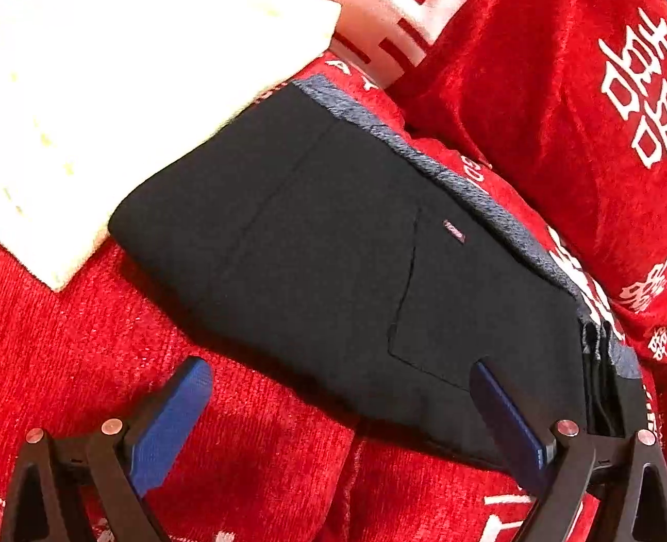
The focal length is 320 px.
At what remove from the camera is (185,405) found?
0.087m

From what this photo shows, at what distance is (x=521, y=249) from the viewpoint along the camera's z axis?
0.737 ft

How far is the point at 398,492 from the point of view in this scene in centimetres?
13.9

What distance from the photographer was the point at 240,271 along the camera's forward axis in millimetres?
114

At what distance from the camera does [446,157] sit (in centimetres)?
36.3

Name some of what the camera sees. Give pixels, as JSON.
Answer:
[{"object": "cream cloth", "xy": [80, 97]}]

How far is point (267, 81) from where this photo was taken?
0.628 feet

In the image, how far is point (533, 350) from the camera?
198 mm

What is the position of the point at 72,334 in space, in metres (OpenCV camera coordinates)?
(-0.098, 0.024, 0.088)

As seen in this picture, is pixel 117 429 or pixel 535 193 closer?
pixel 117 429

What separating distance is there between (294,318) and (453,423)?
0.324ft

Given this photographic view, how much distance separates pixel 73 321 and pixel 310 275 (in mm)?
99

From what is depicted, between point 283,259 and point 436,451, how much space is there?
0.136 metres

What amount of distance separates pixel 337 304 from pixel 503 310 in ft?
0.441

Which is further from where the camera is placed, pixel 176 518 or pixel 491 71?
pixel 491 71

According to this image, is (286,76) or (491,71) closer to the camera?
(286,76)

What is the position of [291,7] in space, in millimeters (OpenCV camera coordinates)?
(-42, -252, 226)

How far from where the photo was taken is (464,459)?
0.157m
